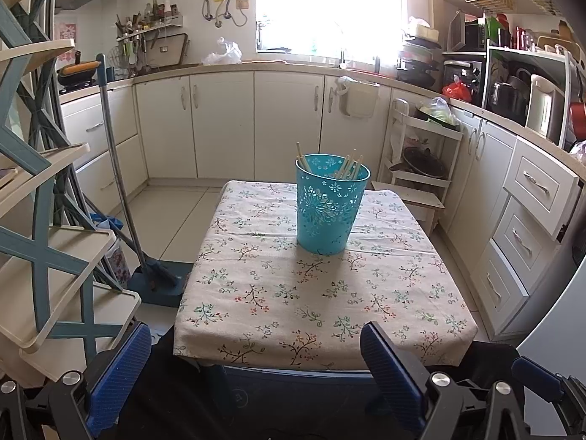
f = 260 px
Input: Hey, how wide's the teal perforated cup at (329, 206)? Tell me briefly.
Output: The teal perforated cup at (329, 206) measures 11.3 cm across.
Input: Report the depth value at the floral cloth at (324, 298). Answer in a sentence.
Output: The camera's distance to the floral cloth at (324, 298) comes out to 40.1 cm.
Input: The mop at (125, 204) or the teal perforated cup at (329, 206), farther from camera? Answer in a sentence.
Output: Ranking the mop at (125, 204) and the teal perforated cup at (329, 206) by depth, the farther comes out as the mop.
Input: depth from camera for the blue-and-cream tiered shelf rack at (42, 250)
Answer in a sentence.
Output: The camera sees the blue-and-cream tiered shelf rack at (42, 250) at a depth of 24.9 cm.
